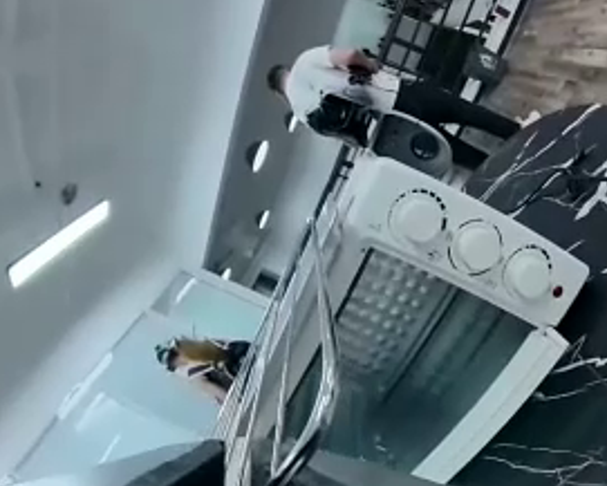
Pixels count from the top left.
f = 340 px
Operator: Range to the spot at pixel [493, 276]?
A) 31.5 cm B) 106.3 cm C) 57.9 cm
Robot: A) 31.5 cm
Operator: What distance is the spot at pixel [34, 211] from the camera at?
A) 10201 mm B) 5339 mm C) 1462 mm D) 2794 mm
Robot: D) 2794 mm
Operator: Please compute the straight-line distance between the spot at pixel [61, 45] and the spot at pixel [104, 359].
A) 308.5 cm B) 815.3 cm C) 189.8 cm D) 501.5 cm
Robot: A) 308.5 cm
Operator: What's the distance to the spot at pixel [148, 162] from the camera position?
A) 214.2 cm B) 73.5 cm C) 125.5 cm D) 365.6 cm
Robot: D) 365.6 cm
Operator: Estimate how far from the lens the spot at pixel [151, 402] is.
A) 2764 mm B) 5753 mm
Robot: A) 2764 mm
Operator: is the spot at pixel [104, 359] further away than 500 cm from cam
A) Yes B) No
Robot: B) No
